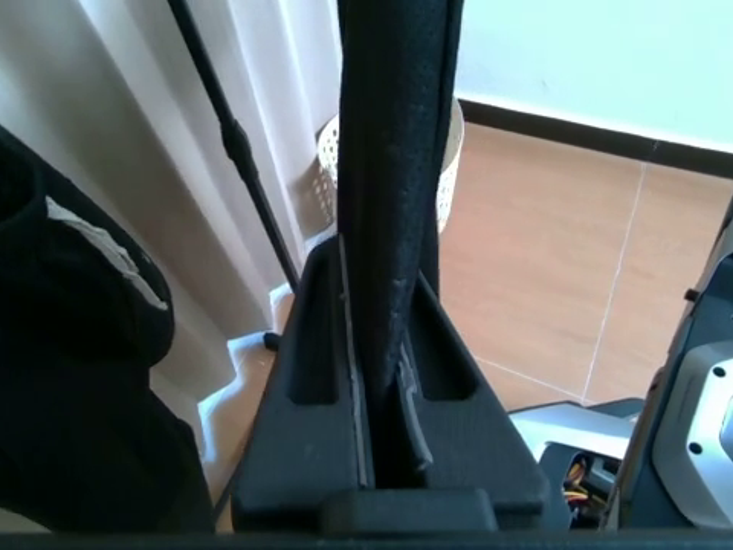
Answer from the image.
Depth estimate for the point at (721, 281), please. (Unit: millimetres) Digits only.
419
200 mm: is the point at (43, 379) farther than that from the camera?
Yes
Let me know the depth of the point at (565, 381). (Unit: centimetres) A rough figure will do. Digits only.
126
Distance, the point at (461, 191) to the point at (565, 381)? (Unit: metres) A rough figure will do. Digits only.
0.68
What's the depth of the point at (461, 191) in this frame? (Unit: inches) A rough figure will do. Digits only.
65
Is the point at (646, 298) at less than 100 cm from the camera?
No
